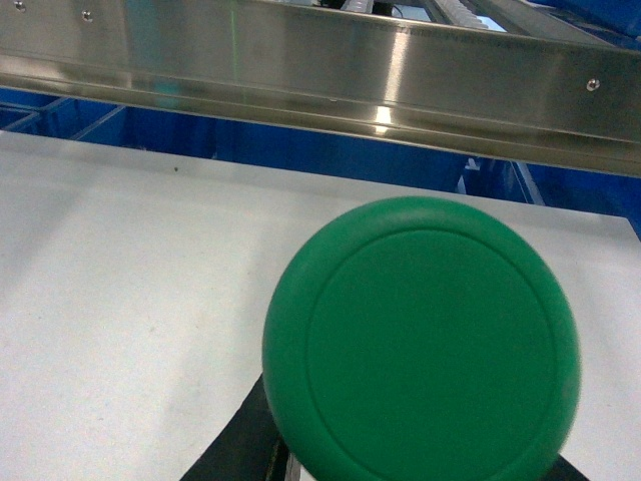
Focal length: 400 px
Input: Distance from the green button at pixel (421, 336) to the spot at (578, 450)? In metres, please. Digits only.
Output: 0.300
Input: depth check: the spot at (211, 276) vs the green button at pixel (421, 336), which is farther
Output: spot at (211, 276)
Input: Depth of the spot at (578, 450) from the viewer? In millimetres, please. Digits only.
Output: 279
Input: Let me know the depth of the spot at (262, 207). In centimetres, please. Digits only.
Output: 41.5
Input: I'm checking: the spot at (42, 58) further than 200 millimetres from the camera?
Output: yep
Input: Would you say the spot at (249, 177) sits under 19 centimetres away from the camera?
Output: nope
